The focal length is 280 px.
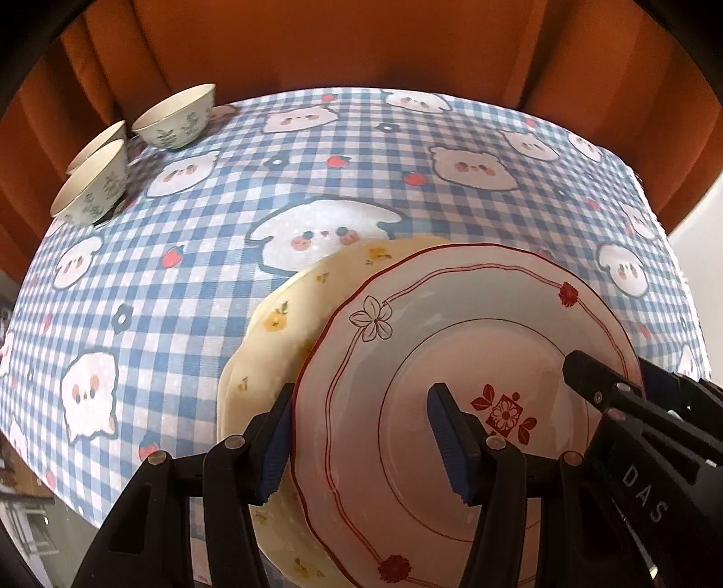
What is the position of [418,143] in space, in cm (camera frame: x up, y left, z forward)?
(20.0, -6.3, 27.4)

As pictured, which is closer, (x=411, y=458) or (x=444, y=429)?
(x=444, y=429)

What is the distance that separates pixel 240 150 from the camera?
0.264 metres

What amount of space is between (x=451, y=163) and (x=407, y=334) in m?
0.230

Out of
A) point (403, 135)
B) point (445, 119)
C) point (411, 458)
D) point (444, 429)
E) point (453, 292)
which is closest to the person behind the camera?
point (444, 429)

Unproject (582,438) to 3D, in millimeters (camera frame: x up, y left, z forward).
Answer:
(-65, -117, 105)

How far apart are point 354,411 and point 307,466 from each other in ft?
0.100

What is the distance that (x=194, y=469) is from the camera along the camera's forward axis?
66mm

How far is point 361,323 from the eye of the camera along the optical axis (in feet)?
0.395

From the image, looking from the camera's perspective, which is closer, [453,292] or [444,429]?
[444,429]

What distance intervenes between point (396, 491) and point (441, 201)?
22.8cm

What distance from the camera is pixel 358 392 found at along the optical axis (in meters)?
0.115

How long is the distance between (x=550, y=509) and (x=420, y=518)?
0.207 feet

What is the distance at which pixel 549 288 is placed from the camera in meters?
0.127

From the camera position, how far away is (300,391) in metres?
0.104

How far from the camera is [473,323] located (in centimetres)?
13.9

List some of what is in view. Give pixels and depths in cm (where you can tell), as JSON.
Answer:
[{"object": "red-rimmed plate", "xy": [452, 343], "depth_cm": 13.6}, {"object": "orange curtain", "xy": [343, 40]}]

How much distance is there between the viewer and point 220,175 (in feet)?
0.788
